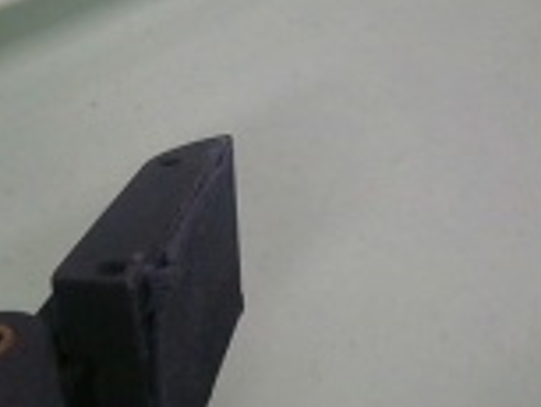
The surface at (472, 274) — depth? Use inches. About 6.8 inches.
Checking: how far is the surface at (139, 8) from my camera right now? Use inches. Around 6.7 inches.
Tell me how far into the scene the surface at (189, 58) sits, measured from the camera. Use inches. I'd say 6.7 inches.
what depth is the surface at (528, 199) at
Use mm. Estimated at 190 millimeters.
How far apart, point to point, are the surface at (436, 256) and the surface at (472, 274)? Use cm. About 1.0 centimeters.
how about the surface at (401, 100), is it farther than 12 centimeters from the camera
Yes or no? yes
